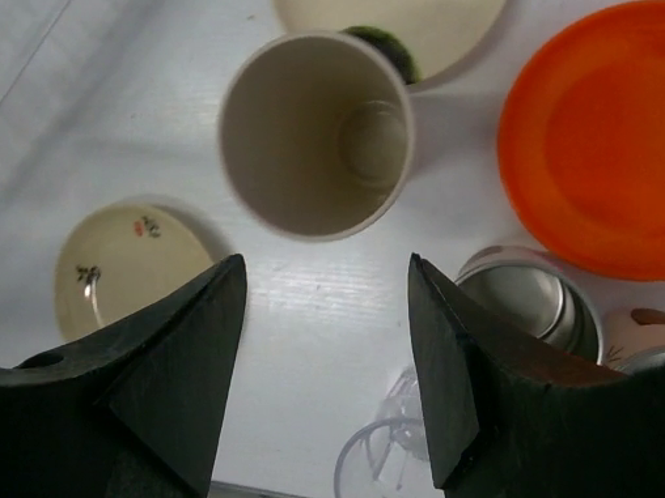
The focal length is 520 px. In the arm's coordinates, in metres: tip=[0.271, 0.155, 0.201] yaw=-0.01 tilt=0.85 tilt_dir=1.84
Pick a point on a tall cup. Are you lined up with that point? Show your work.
Tall cup: at (318, 135)
Where the gripper would land if it went straight down: (427, 214)
Error right in the image: about -0.061 m
Error up in the image: about 0.049 m
Image right, in the arm's axes = (cos(yaw), sin(yaw)) = (cos(-0.01), sin(-0.01)) = (1.000, -0.010)
Image up, in the arm's axes = (-sin(yaw), cos(yaw)) = (0.010, 1.000)
Move = error right * image right + error up * image up = -0.061 * (1.000, -0.010) + 0.049 * (0.010, 1.000) = (-0.061, 0.050) m
New position = tip + move = (0.271, 0.155) + (-0.061, 0.050) = (0.210, 0.205) m
Length of the move = sqrt((-0.061)^2 + 0.050^2) = 0.079 m
Lined up (within 0.02 m)? 0.079 >= 0.02, so no
